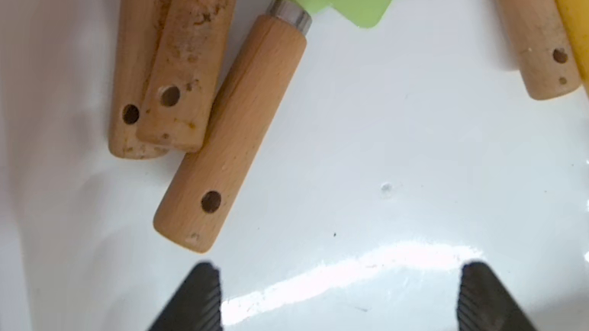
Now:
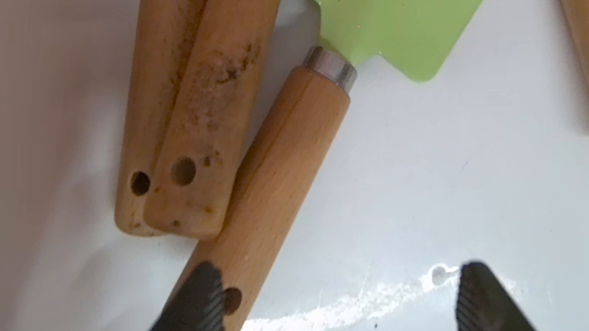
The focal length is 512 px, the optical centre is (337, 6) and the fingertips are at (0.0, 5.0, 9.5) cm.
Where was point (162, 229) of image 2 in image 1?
[153, 143]
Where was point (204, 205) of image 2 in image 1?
[187, 121]
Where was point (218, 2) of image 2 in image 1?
out of view
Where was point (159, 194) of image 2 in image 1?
[150, 114]
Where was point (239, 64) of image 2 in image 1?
[212, 9]
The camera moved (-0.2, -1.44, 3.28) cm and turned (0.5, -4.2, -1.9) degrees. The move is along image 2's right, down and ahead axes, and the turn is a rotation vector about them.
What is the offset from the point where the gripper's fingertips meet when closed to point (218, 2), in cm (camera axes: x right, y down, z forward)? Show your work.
Match in image 1: out of view, so can't triangulate
Depth by eye ~ 15.2 cm
Right of the camera = (x - centre x) * depth / focal length = (218 - 337) * 15.2 / 512 = -3.5 cm
Down from the camera = (y - centre y) * depth / focal length = (2 - 6) * 15.2 / 512 = -0.1 cm
From the fingertips = (right, down, depth) - fingertips = (-3.5, -0.1, 15.2) - (0.0, 5.0, 9.5) = (-3.5, -5.1, 5.7) cm
Between the fingers? no
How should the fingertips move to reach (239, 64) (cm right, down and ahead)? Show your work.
Match in image 1: (212, 9)
Lens distortion: small
Corrected for the turn = (212, 9) rotated by (-0.5, 4.2, 1.9) degrees = (251, 10)
Disparity in y = 10 - 64 = -54 px
Pixels from centre = 10 - 6 = 4 px
Depth = (focal length * move down - pixels from centre * move ahead) / disparity = (512 * (-1.44) - 4 * 3.28) / (-54) = (-737.28 - 13.12) / (-54) = -750.4 / (-54) = 13.9 cm
Right of the camera = (x - centre x) * depth / focal length = (239 - 337) * 13.9 / 512 = -2.7 cm
Down from the camera = (y - centre y) * depth / focal length = (64 - 6) * 13.9 / 512 = 1.6 cm
From the fingertips = (right, down, depth) - fingertips = (-2.7, 1.6, 13.9) - (0.0, 5.0, 9.5) = (-2.7, -3.4, 4.4) cm
Between the fingers? no
